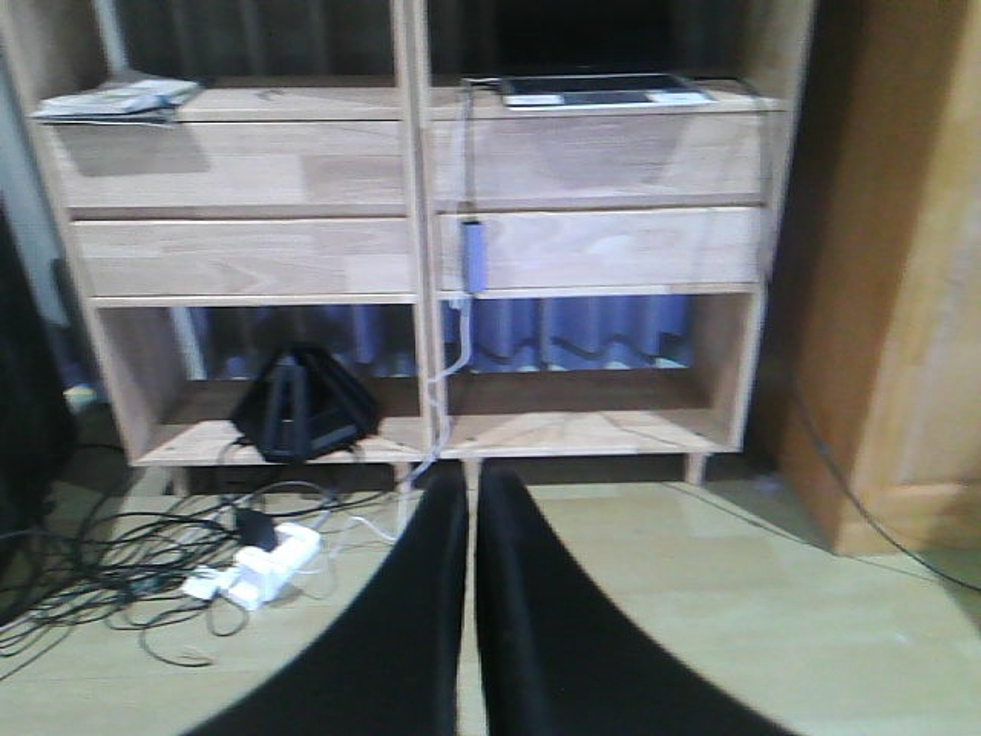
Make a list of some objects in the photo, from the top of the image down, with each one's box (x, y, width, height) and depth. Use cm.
1. wooden shelf unit: [0, 0, 812, 481], 119.1 cm
2. black laptop: [494, 0, 217, 109], 127.3 cm
3. brown wooden cabinet: [756, 0, 225, 552], 117.8 cm
4. stack of papers: [32, 77, 169, 46], 115.0 cm
5. black cable: [691, 77, 86, 210], 123.0 cm
6. black cable: [460, 80, 17, 136], 120.3 cm
7. blue curtain: [443, 296, 247, 77], 174.2 cm
8. blue curtain: [190, 305, 227, 74], 170.4 cm
9. black bag: [230, 343, 150, 120], 142.5 cm
10. black cable: [788, 374, 193, 219], 137.4 cm
11. white power strip: [182, 523, 140, 89], 128.7 cm

